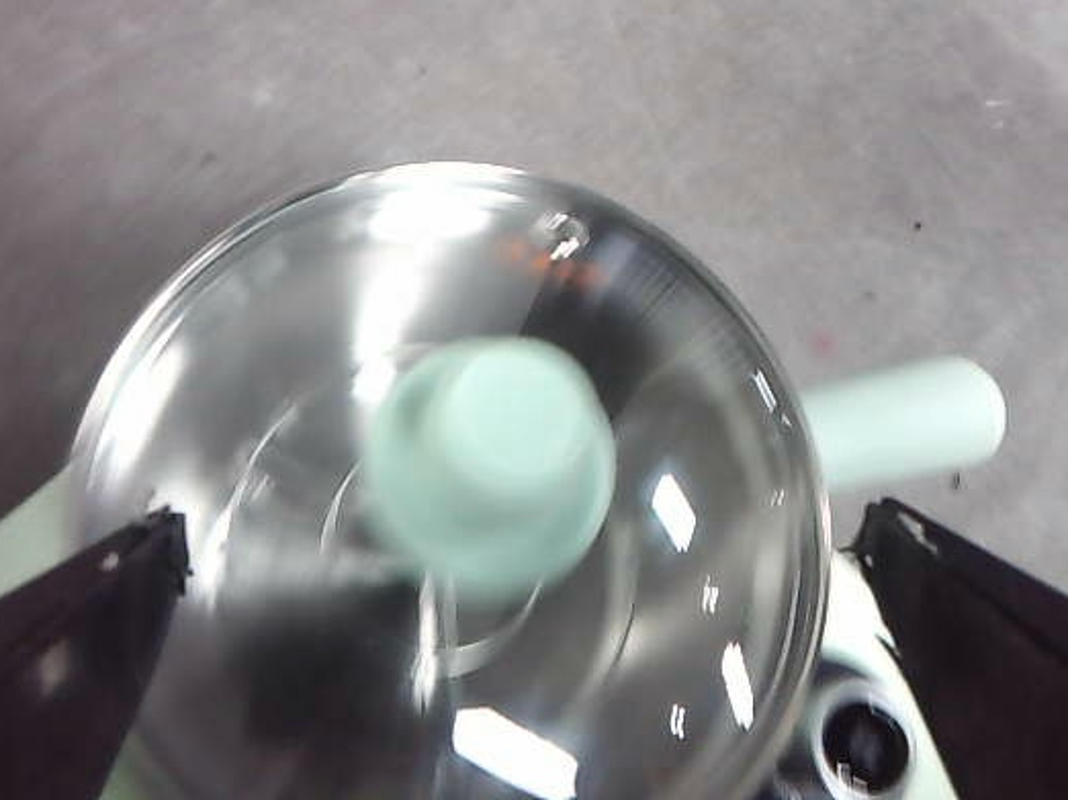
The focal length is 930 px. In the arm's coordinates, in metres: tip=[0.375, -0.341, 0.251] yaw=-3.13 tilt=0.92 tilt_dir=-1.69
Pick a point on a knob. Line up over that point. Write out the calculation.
Knob: at (490, 463)
Spot straight below the gripper: (456, 676)
Error right in the picture ~ -0.003 m
Error up in the picture ~ 0.020 m
Picture right, in the arm's axes = (cos(yaw), sin(yaw)) = (cos(-3.13), sin(-3.13)) = (-1.000, -0.012)
Picture up, in the arm's axes = (-sin(yaw), cos(yaw)) = (0.012, -1.000)
Move = error right * picture right + error up * picture up = -0.003 * (-1.000, -0.012) + 0.020 * (0.012, -1.000) = (0.003, -0.020) m
New position = tip + move = (0.375, -0.341) + (0.003, -0.020) = (0.378, -0.361) m
Length of the move = sqrt(0.003**2 + (-0.020)**2) = 0.02022 m
Already lined up (within 0.02 m)? 0.02022 >= 0.02, so no
